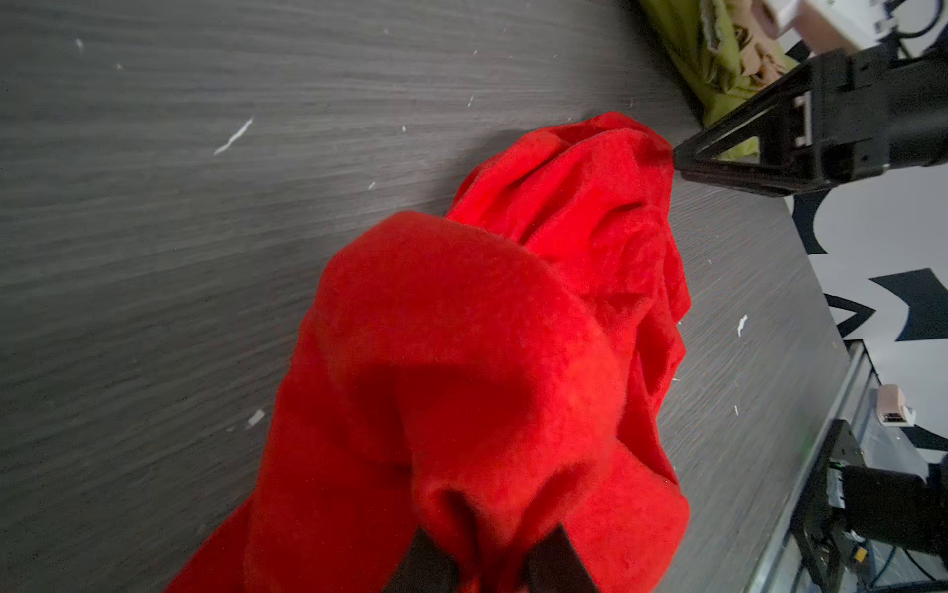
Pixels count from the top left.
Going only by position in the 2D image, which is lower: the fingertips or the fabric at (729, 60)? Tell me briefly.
In the 2D image, the fingertips appear lower than the fabric at (729, 60).
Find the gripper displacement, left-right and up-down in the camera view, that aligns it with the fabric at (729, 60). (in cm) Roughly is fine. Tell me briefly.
The offset is 26 centimetres to the right and 13 centimetres up.
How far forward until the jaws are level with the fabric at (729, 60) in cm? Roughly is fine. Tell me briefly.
34 centimetres.
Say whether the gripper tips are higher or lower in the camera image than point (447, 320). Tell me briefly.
The gripper tips are lower in the camera image.
